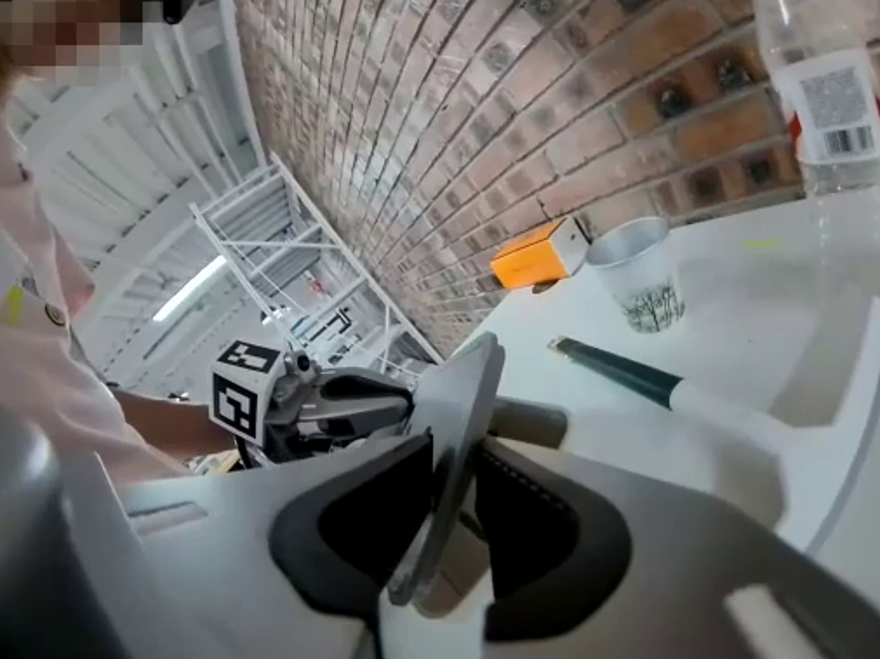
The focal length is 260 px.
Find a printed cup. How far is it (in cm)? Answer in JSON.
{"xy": [646, 279], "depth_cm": 17.3}
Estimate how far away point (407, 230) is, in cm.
89.0
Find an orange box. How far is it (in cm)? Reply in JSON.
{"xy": [536, 261], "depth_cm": 42.9}
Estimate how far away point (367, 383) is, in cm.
26.6
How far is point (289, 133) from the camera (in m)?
1.011
